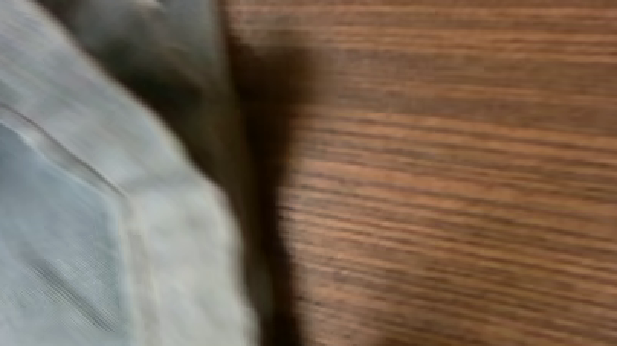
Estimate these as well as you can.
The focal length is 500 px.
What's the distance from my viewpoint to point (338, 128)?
0.114 meters.
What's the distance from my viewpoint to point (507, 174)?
0.098 meters.
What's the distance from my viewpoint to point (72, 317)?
0.147 meters.
